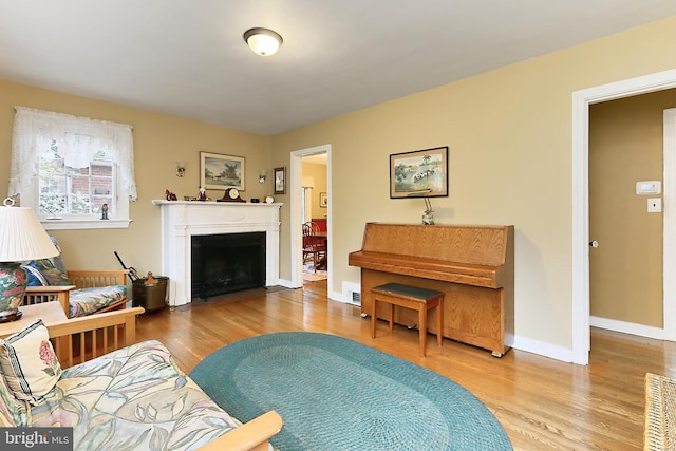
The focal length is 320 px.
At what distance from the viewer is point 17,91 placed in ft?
10.5

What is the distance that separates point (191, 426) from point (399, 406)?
1.24m

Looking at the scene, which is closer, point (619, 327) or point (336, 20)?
point (336, 20)

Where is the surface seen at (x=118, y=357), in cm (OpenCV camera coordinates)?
(-110, 66, 161)

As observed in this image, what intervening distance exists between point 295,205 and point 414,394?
3.46 meters

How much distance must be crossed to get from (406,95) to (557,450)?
322 cm

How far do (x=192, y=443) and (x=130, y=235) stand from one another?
143 inches

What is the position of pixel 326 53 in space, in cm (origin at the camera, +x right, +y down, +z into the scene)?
(-9, -138, 257)

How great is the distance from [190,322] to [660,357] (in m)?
4.24

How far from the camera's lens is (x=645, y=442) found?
161 centimetres

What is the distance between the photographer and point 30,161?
3248mm

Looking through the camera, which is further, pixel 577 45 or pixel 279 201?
pixel 279 201

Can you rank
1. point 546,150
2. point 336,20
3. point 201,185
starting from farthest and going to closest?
point 201,185
point 546,150
point 336,20

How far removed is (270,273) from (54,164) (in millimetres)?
2974

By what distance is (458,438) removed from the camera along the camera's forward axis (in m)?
1.65

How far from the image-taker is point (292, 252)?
501 cm

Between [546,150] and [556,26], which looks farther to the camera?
[546,150]

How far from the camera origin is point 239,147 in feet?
16.3

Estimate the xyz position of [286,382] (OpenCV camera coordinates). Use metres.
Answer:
(-0.35, 1.07, 2.19)

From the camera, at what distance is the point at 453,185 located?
3.19 m

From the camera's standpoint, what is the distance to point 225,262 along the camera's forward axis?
4.68 m

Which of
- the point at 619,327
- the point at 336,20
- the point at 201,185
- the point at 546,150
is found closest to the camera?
the point at 336,20

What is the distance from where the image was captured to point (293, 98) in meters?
3.58
